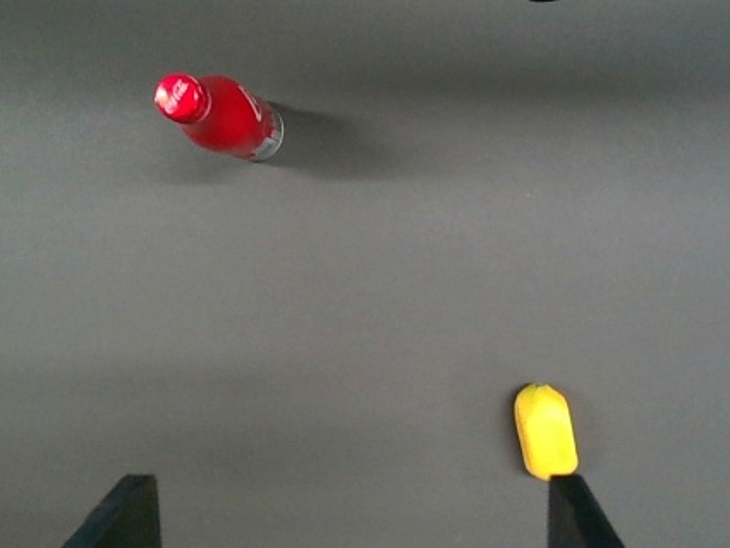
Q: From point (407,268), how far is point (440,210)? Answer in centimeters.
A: Point (407,268) and point (440,210) are 5.9cm apart.
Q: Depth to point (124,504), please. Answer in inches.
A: The z-distance from the camera to point (124,504) is 5.1in.
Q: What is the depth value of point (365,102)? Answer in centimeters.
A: The estimated depth of point (365,102) from the camera is 58.8cm.
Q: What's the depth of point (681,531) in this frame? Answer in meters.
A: Measured from the camera, point (681,531) is 0.625m away.
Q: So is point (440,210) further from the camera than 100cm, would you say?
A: no
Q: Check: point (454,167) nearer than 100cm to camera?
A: yes
